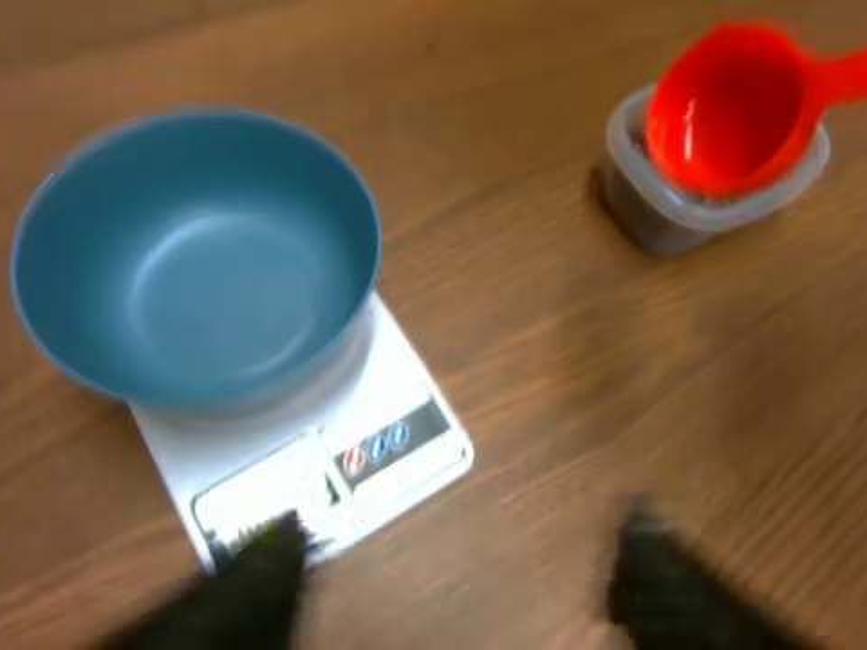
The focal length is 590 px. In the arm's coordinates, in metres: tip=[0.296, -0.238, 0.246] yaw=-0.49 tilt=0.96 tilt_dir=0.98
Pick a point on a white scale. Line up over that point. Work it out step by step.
White scale: at (365, 459)
Where the gripper would land: (399, 609)
Gap right in the image ≈ -0.024 m
Gap up in the image ≈ 0.075 m
Image right, in the arm's axes = (cos(yaw), sin(yaw)) = (cos(-0.49), sin(-0.49)) = (0.882, -0.471)
Image up, in the arm's axes = (-sin(yaw), cos(yaw)) = (0.471, 0.882)
Move = gap right × image right + gap up × image up = -0.024 × (0.882, -0.471) + 0.075 × (0.471, 0.882) = (0.014, 0.077) m
New position = tip + move = (0.296, -0.238) + (0.014, 0.077) = (0.310, -0.161) m
Distance to move = √(0.014² + 0.077²) = 0.078 m
Already lined up (within 0.02 m)? 0.078 ≥ 0.02, so no
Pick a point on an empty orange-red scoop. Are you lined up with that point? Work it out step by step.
Empty orange-red scoop: at (732, 111)
Where the gripper would land: (399, 609)
Gap right in the image ≈ 0.116 m
Gap up in the image ≈ 0.178 m
Image right, in the arm's axes = (cos(yaw), sin(yaw)) = (cos(-0.49), sin(-0.49)) = (0.882, -0.471)
Image up, in the arm's axes = (-sin(yaw), cos(yaw)) = (0.471, 0.882)
Move = gap right × image right + gap up × image up = 0.116 × (0.882, -0.471) + 0.178 × (0.471, 0.882) = (0.186, 0.102) m
New position = tip + move = (0.296, -0.238) + (0.186, 0.102) = (0.482, -0.136) m
Distance to move = √(0.186² + 0.102²) = 0.212 m
Lined up (within 0.02 m)? 0.212 ≥ 0.02, so no
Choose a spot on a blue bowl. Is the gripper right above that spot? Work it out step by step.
Blue bowl: at (201, 253)
Where the gripper would land: (399, 609)
Gap right in the image ≈ -0.130 m
Gap up in the image ≈ 0.184 m
Image right, in the arm's axes = (cos(yaw), sin(yaw)) = (cos(-0.49), sin(-0.49)) = (0.882, -0.471)
Image up, in the arm's axes = (-sin(yaw), cos(yaw)) = (0.471, 0.882)
Move = gap right × image right + gap up × image up = -0.130 × (0.882, -0.471) + 0.184 × (0.471, 0.882) = (-0.028, 0.224) m
New position = tip + move = (0.296, -0.238) + (-0.028, 0.224) = (0.268, -0.014) m
Distance to move = √((-0.028)² + 0.224²) = 0.226 m
Lined up (within 0.02 m)? 0.226 ≥ 0.02, so no
